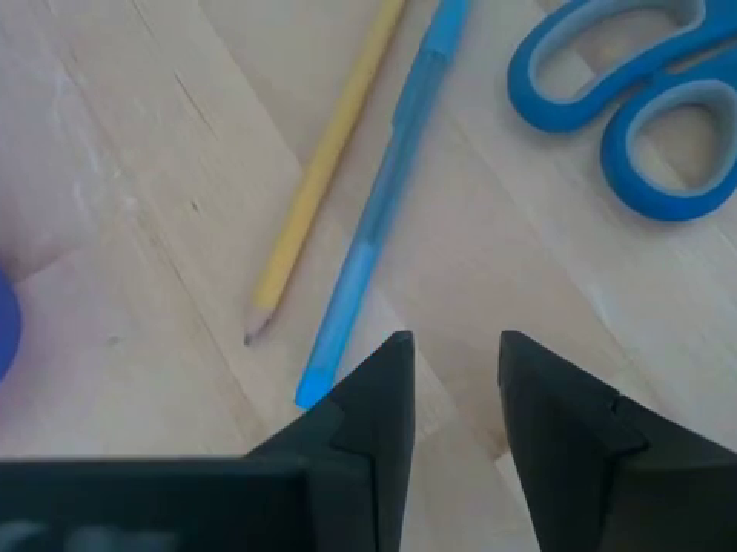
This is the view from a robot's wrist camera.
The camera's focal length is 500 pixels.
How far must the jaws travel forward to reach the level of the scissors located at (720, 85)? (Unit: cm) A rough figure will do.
~5 centimeters
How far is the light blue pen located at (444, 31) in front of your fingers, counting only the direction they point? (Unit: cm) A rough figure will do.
~7 centimeters
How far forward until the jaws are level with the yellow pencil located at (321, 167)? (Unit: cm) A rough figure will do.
~5 centimeters
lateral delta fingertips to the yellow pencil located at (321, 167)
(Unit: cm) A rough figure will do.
4 centimeters to the left
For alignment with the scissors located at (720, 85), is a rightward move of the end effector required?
Yes
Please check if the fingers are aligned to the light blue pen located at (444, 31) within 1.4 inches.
No
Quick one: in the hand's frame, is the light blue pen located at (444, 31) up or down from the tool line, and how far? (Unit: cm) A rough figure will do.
7 centimeters up
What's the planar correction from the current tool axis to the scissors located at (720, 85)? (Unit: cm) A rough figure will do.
7 centimeters to the right; 6 centimeters up
